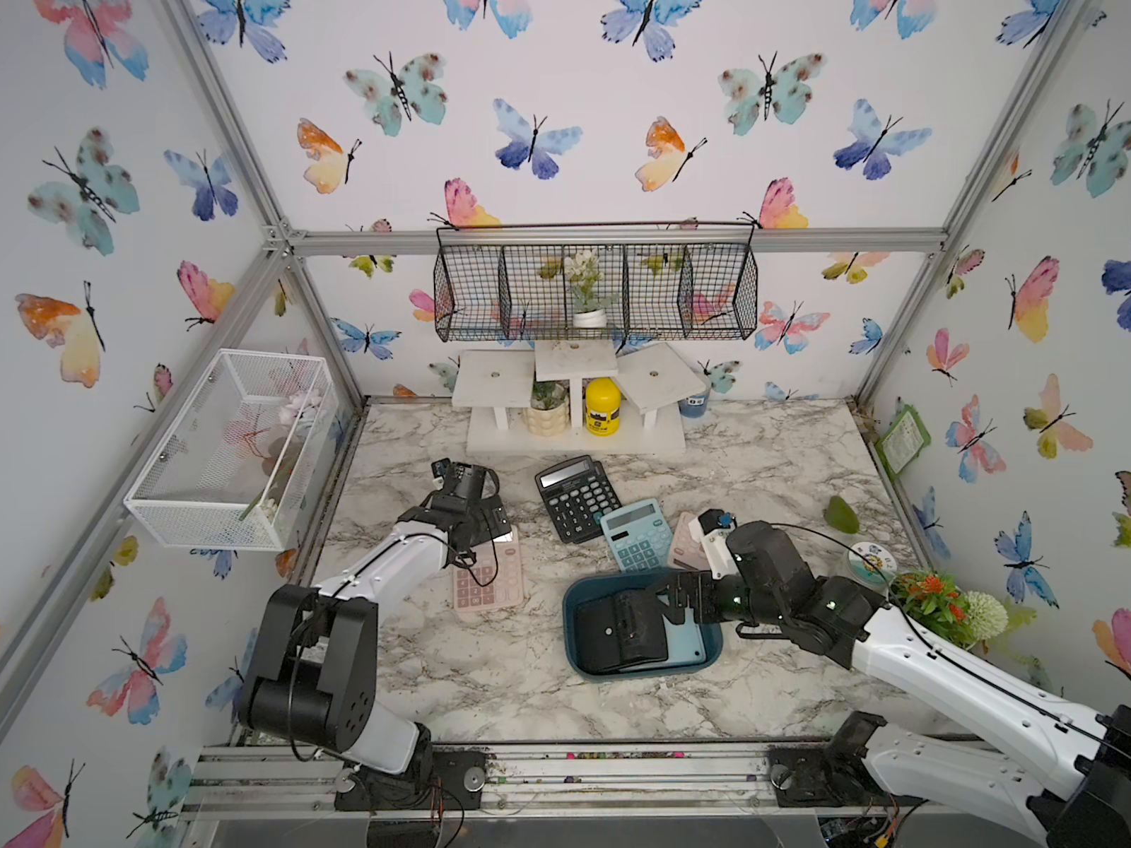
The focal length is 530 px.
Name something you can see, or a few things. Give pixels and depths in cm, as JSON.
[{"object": "blue can", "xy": [695, 406], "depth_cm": 116.9}, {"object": "white wooden riser shelf", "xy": [496, 389], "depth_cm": 104.2}, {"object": "yellow plastic jar", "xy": [603, 397], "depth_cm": 107.2}, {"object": "cream bubble plant pot", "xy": [548, 413], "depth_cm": 109.3}]
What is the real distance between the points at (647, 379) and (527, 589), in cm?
46.3
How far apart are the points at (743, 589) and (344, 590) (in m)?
0.453
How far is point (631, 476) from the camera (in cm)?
110.2
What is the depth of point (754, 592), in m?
0.642
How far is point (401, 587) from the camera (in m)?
0.553
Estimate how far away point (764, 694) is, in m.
0.833
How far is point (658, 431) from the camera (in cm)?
115.7
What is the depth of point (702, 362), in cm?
118.5
